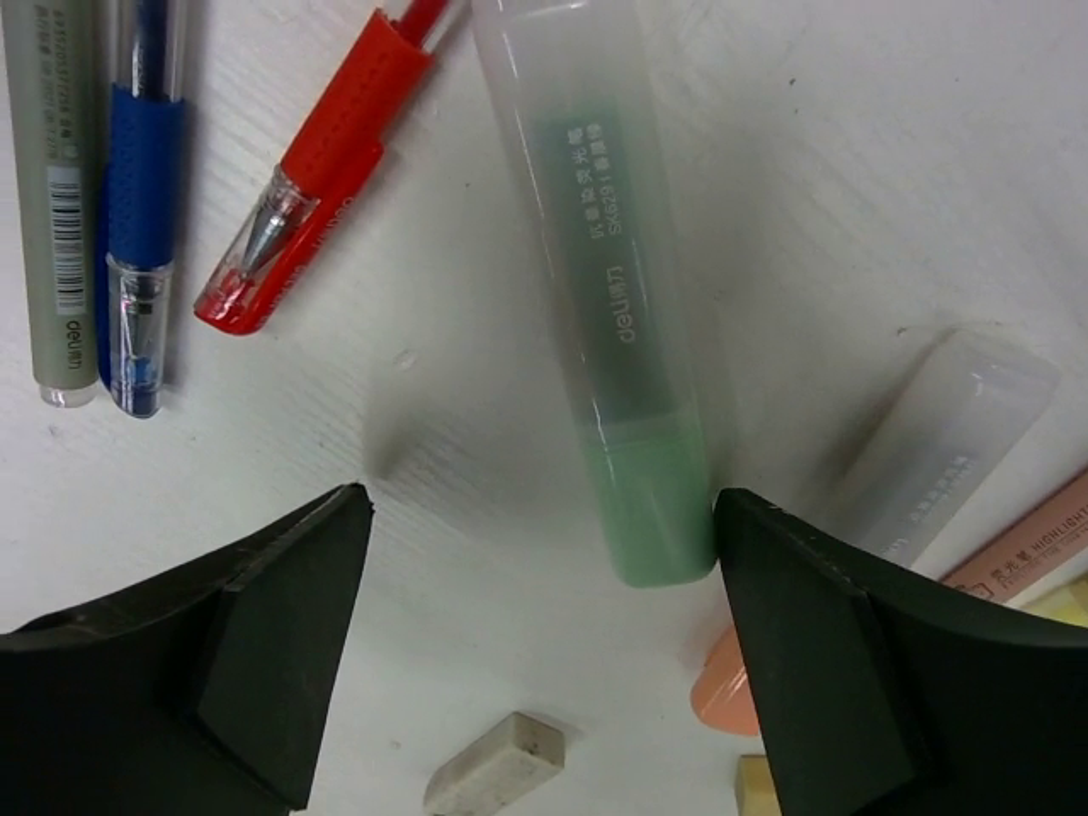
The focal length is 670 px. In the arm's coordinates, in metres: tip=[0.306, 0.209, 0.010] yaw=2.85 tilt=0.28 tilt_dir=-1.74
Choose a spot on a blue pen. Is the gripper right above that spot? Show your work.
Blue pen: pixel (148, 63)
Going straight down, the gripper lands at: (539, 488)
Error right in the image ≈ -0.058 m
Error up in the image ≈ 0.089 m
Image right, in the arm's axes = (cos(yaw), sin(yaw)) = (cos(2.85), sin(2.85)) = (-0.958, 0.287)
Image up, in the arm's axes = (-sin(yaw), cos(yaw)) = (-0.287, -0.958)
Move = error right * image right + error up * image up = -0.058 * (-0.958, 0.287) + 0.089 * (-0.287, -0.958) = (0.030, -0.102) m
Target = tip + move = (0.306, 0.209) + (0.030, -0.102) = (0.336, 0.107) m
Distance to move = sqrt(0.030^2 + (-0.102)^2) = 0.106 m
Lined up (within 0.02 m)? 0.106 >= 0.02, so no
